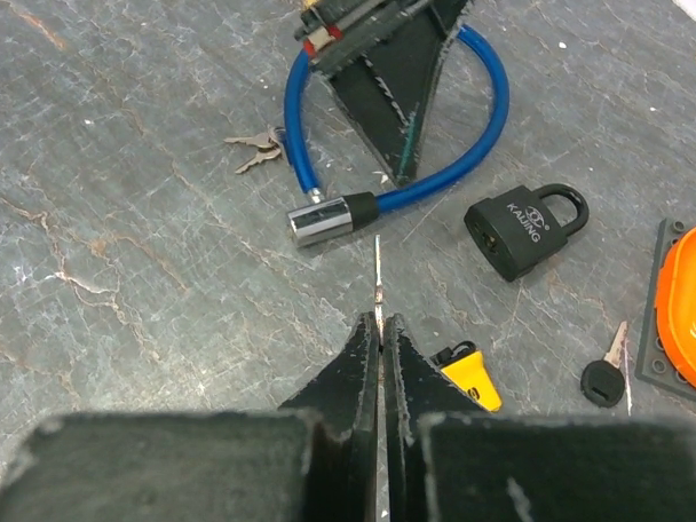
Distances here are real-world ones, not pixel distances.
Give an estimate of the distance between pixel (461, 386) and pixel (148, 21).
Answer: 38.6 centimeters
Now determine: pixel (666, 226) or pixel (148, 21), which is farther from the camera?
Answer: pixel (148, 21)
What's the depth of pixel (408, 246) in this frame?
Answer: 34.2 centimeters
What's farther from the viewpoint: pixel (607, 389) or pixel (39, 18)?
Answer: pixel (39, 18)
What's the distance to pixel (461, 386) from the camera position?
Answer: 27.3 centimeters
